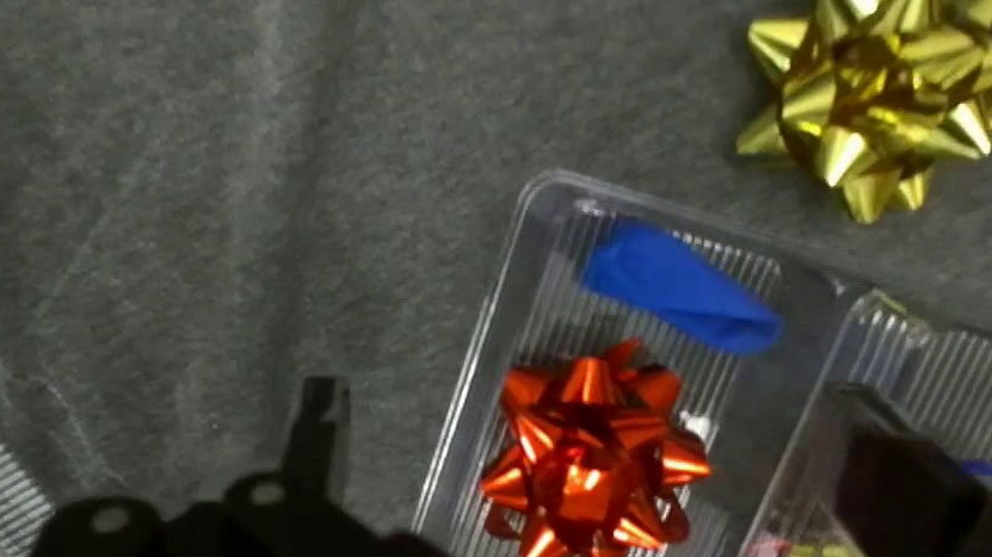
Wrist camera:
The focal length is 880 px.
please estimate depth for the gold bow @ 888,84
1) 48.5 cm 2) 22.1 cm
2
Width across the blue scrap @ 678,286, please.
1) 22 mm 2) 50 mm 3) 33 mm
1
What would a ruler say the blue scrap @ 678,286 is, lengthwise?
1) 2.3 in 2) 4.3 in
1
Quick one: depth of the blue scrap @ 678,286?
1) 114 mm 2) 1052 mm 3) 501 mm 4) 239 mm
4
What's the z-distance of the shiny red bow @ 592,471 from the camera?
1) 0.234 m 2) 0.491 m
1
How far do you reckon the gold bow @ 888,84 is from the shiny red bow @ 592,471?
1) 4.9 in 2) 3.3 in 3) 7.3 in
1
